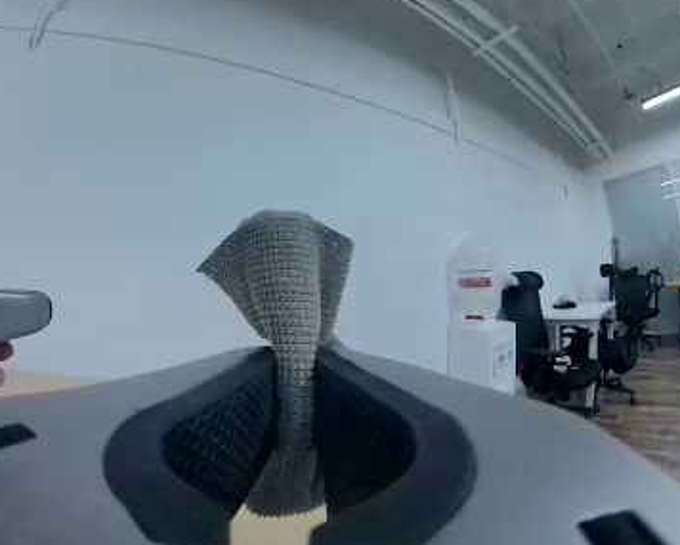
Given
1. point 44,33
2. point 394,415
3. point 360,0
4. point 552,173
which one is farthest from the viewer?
point 552,173

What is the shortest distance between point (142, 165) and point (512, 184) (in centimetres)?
290.5

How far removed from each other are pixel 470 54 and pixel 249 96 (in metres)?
2.737

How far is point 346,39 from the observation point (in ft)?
5.347

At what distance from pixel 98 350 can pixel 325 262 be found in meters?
1.187

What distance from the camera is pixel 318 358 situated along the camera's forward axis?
10.0cm

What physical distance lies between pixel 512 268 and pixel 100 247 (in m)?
2.737

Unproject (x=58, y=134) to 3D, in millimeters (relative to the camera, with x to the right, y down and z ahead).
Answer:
(-1149, -511, 758)

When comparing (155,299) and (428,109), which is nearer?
(155,299)

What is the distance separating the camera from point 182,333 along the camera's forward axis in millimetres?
1037

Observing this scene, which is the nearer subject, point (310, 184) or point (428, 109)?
point (310, 184)

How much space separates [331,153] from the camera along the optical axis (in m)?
1.475

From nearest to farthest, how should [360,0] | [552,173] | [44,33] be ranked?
1. [44,33]
2. [360,0]
3. [552,173]

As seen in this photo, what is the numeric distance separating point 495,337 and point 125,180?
6.706ft

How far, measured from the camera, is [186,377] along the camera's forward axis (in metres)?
0.079

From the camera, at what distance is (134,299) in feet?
3.098

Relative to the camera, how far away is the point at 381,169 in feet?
5.426

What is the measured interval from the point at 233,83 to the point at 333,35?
917 millimetres

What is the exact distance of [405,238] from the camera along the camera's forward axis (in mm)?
1706

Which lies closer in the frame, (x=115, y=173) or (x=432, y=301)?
(x=115, y=173)

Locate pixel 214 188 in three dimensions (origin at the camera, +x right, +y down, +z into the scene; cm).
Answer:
(-54.1, -35.4, 113.8)

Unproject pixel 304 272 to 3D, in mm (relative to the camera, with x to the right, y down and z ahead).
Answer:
(-13, 0, 108)

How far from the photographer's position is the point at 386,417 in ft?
0.247
